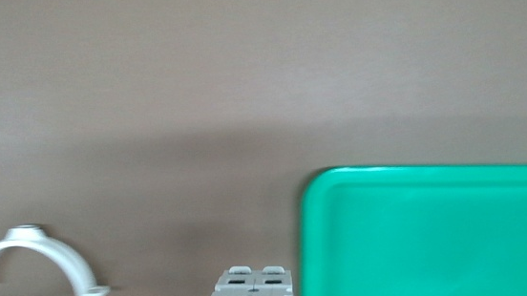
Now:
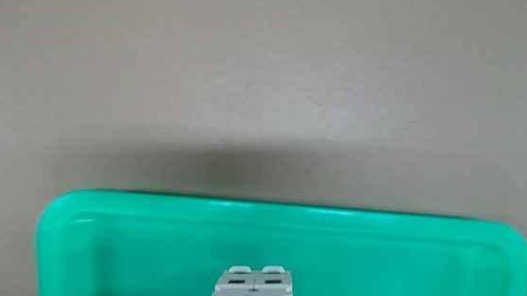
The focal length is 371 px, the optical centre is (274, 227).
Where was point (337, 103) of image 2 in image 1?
[510, 88]
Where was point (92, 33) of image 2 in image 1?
[333, 54]
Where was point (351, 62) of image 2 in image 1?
[523, 57]
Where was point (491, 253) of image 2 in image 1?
out of view
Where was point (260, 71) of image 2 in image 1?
[454, 70]
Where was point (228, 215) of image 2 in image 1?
[442, 177]
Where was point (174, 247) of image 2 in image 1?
[386, 206]
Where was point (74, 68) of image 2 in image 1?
[320, 80]
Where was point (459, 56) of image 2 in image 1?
out of view
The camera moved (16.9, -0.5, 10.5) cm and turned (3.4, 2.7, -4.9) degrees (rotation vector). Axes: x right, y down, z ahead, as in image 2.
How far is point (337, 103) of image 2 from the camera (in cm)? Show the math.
In image 1: (510, 88)
Lens distortion: small
Corrected for the turn = (510, 88) rotated by (-3.4, -2.7, 4.9) degrees = (492, 135)
Parallax in x = 492 - 337 = 155 px
Pixels from centre = 492 - 274 = 218 px
Depth = (focal length * move right - pixels from centre * move ahead) / parallax = (371 * 16.9 - 218 * 10.5) / 155 = (6269.9 - 2289) / 155 = 3980.9 / 155 = 25.7 cm
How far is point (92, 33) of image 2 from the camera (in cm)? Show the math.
In image 1: (333, 54)
Lens distortion: small
Corrected for the turn = (333, 54) rotated by (-3.4, -2.7, 4.9) degrees = (327, 86)
Parallax in x = 327 - 92 = 235 px
Pixels from centre = 327 - 274 = 53 px
Depth = (focal length * move right - pixels from centre * move ahead) / parallax = (371 * 16.9 - 53 * 10.5) / 235 = (6269.9 - 556.5) / 235 = 5713.4 / 235 = 24.3 cm
